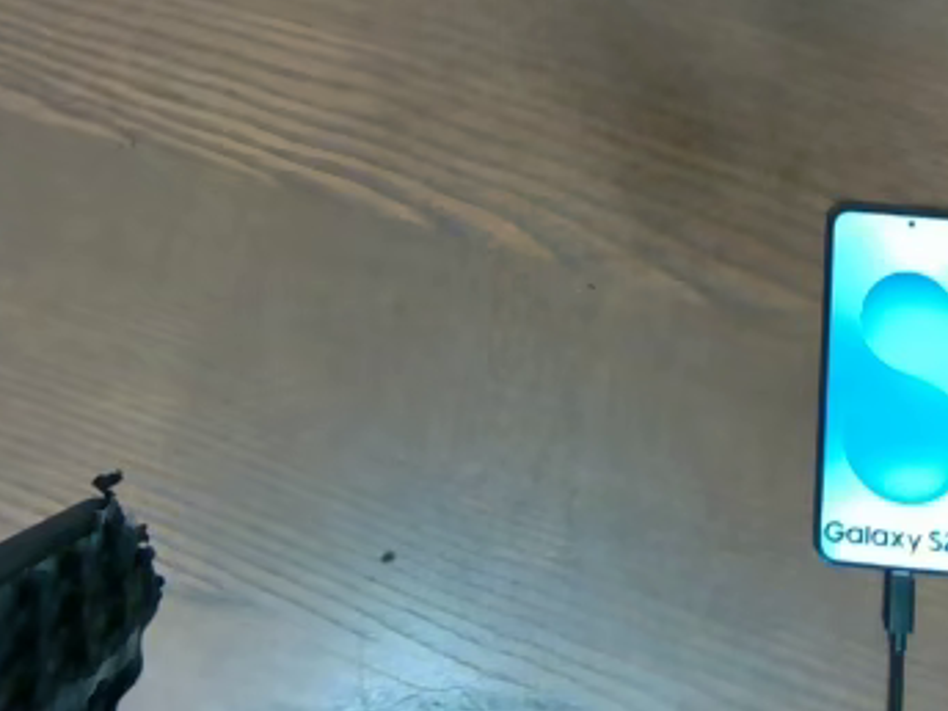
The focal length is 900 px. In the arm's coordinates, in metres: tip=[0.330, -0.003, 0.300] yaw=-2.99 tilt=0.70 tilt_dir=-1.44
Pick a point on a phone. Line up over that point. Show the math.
Phone: at (902, 480)
Where the gripper would land: (569, 493)
Offset right in the picture: about 0.145 m
Offset up in the picture: about 0.006 m
Picture right, in the arm's axes = (cos(yaw), sin(yaw)) = (cos(-2.99), sin(-2.99)) = (-0.989, -0.151)
Picture up, in the arm's axes = (-sin(yaw), cos(yaw)) = (0.151, -0.989)
Move = offset right * picture right + offset up * picture up = 0.145 * (-0.989, -0.151) + 0.006 * (0.151, -0.989) = (-0.142, -0.028) m
Goal = tip + move = (0.330, -0.003) + (-0.142, -0.028) = (0.188, -0.031) m
Distance to move = sqrt((-0.142)^2 + (-0.028)^2) = 0.145 m
Already lined up (within 0.02 m)? 0.145 >= 0.02, so no
